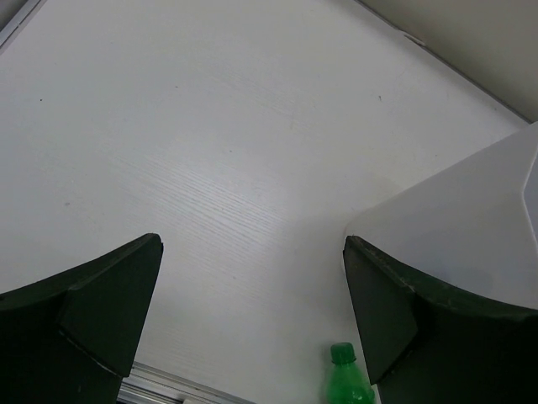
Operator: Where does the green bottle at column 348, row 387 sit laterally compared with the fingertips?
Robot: 11.1 cm to the right
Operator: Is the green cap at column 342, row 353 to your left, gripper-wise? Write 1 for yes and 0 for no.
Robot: 0
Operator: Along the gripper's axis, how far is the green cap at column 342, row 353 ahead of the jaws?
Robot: ~4.2 cm
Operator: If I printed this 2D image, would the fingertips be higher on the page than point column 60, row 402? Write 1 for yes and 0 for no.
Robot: 1
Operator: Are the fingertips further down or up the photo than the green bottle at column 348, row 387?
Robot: up
